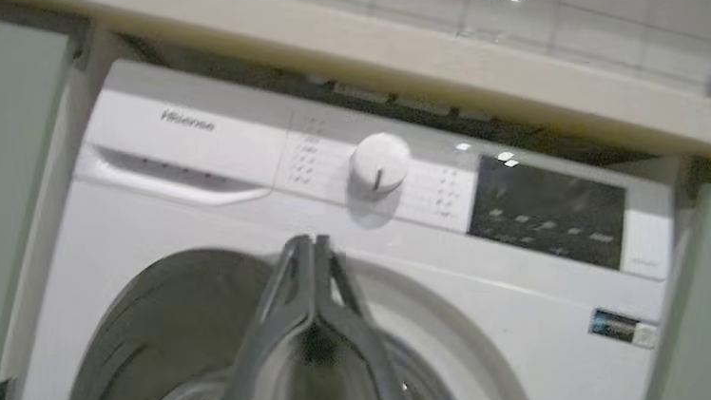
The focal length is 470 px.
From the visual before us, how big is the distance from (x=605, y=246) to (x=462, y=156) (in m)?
0.15

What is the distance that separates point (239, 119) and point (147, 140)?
0.09 metres

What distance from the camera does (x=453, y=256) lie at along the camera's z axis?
0.44 metres

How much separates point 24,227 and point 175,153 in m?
0.17

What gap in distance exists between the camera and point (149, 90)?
437mm

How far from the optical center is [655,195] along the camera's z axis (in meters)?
0.45

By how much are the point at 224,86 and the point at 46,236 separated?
231 millimetres

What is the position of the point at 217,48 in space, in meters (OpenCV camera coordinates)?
(-0.133, -0.145, 0.431)

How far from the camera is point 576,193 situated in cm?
44.2

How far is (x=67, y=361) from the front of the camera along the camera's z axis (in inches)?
17.50

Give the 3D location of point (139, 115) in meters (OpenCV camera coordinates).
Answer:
(-0.212, -0.082, 0.435)

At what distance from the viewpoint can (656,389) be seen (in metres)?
0.44

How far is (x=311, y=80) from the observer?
455 millimetres

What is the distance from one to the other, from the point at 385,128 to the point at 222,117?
0.16 m

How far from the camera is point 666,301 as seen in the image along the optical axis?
1.450 feet

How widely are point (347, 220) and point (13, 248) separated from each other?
330mm

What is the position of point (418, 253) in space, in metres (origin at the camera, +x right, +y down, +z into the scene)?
(0.057, 0.050, 0.438)

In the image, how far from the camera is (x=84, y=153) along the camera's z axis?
431mm
